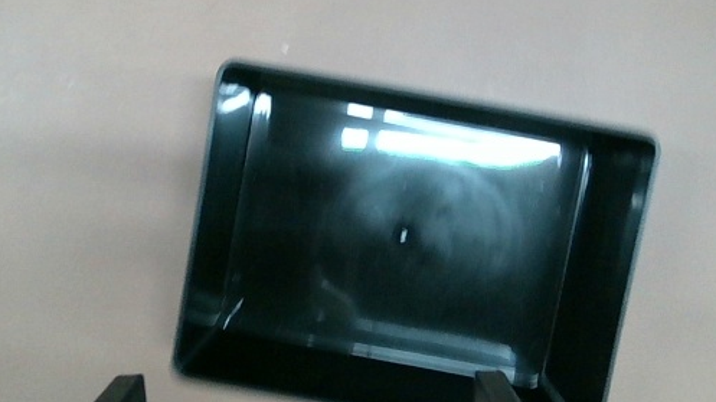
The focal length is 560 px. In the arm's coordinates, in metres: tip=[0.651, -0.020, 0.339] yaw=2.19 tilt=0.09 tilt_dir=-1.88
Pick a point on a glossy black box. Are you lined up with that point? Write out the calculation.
Glossy black box: pixel (396, 242)
Going straight down, the gripper lands at: (352, 227)
Gap right in the picture: about 0.040 m
Gap up in the picture: about -0.014 m
Picture right, in the arm's axes = (cos(yaw), sin(yaw)) = (cos(2.19), sin(2.19)) = (-0.580, 0.814)
Picture up, in the arm's axes = (-sin(yaw), cos(yaw)) = (-0.814, -0.580)
Move = gap right * picture right + gap up * picture up = 0.040 * (-0.580, 0.814) + (-0.014) * (-0.814, -0.580) = (-0.012, 0.041) m
Target = tip + move = (0.651, -0.020) + (-0.012, 0.041) = (0.639, 0.021) m
Length of the move = sqrt((-0.012)^2 + 0.041^2) = 0.043 m
Lined up (within 0.02 m)? 0.043 >= 0.02, so no
